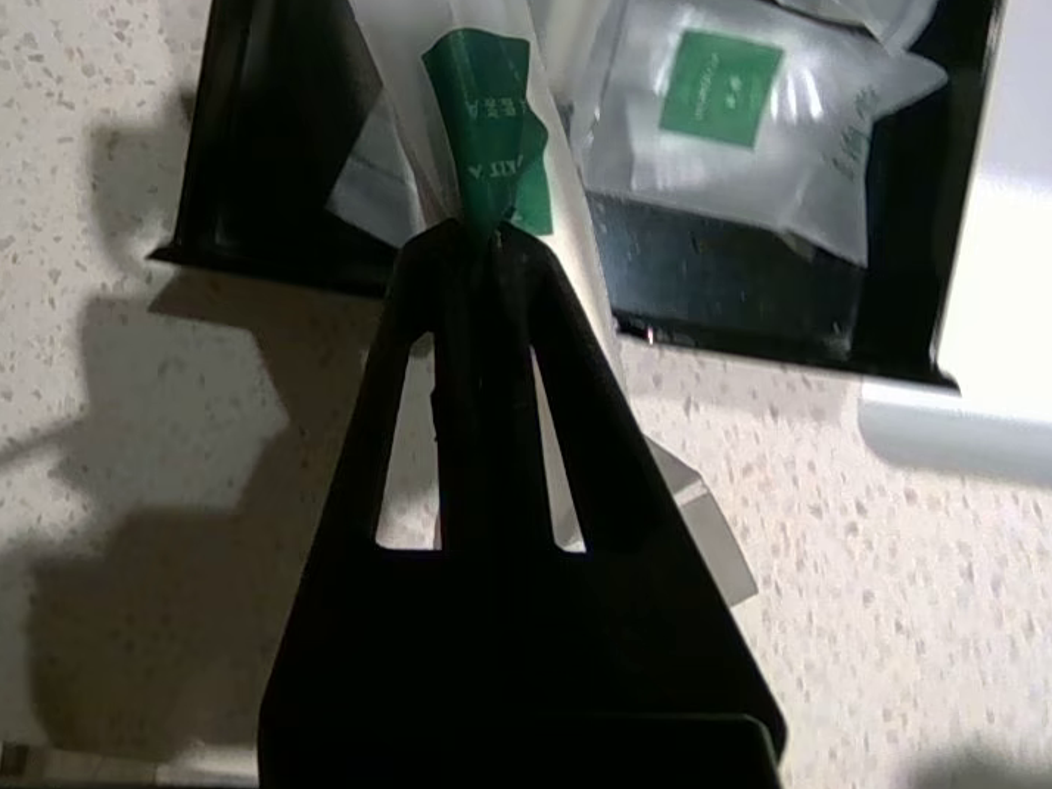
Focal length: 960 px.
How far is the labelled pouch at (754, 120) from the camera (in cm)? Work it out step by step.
Physical size ~ 7.7 cm
Opposite edges: (609, 72), (866, 158)
Apparent size = sqrt((866 - 609)**2 + (158 - 72)**2) = 271 px
Depth = focal length * physical size / apparent size = 960 * 7.7 / 271 = 27.3 cm
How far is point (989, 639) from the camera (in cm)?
30.5
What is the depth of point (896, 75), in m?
0.267
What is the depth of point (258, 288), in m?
0.299
